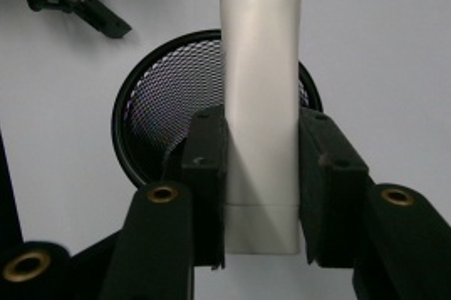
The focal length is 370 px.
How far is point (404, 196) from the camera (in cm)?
6.8
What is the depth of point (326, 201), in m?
0.07
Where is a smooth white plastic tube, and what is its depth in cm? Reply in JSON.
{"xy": [259, 76], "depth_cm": 9.2}
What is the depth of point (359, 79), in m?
0.28
